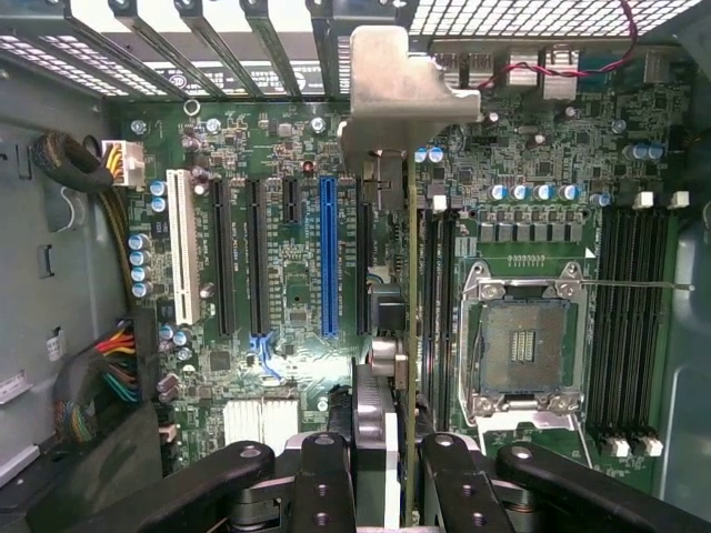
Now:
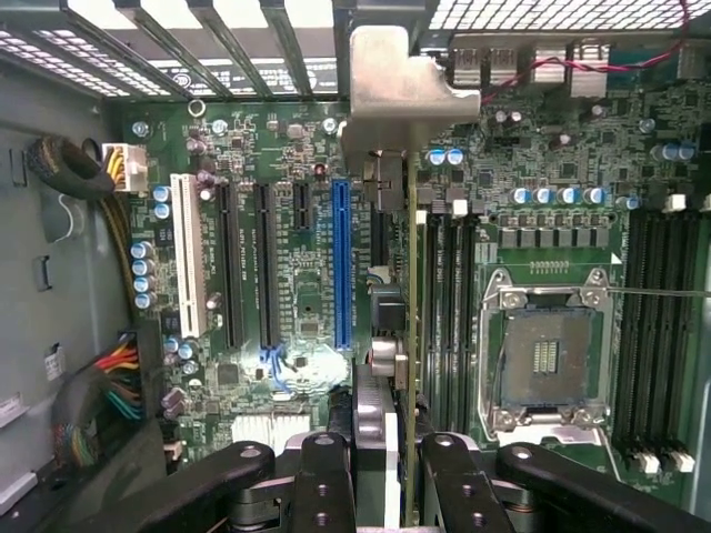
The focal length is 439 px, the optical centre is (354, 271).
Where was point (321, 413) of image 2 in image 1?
[309, 399]
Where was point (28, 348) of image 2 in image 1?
[31, 329]
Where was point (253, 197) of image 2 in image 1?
[245, 192]
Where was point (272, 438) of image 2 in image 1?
[262, 421]
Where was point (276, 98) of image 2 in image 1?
[266, 98]
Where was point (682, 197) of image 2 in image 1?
[650, 194]
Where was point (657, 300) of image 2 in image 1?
[628, 291]
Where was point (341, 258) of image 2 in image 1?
[328, 250]
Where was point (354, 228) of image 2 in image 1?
[341, 222]
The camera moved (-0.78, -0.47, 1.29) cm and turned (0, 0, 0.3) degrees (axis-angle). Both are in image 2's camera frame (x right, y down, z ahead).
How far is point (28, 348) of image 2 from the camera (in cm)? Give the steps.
Match in image 1: (31, 329)
Lens distortion: small
Corrected for the turn = (31, 329) rotated by (0, 0, -0.3) degrees = (31, 331)
Disparity in y = 331 - 348 = -17 px
Pixels from centre = 331 - 271 = 60 px
Depth = (focal length * move down - pixels from centre * move ahead) / disparity = (439 * (-0.47) - 60 * 1.29) / (-17) = (-206.33 - 77.4) / (-17) = -283.73 / (-17) = 16.7 cm
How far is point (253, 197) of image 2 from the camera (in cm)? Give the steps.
Match in image 1: (245, 192)
Lens distortion: small
Corrected for the turn = (245, 192) rotated by (0, 0, -0.3) degrees = (245, 193)
Disparity in x = 245 - 253 = -8 px, too small to triangulate
Estimated depth ≈ 23.4 cm
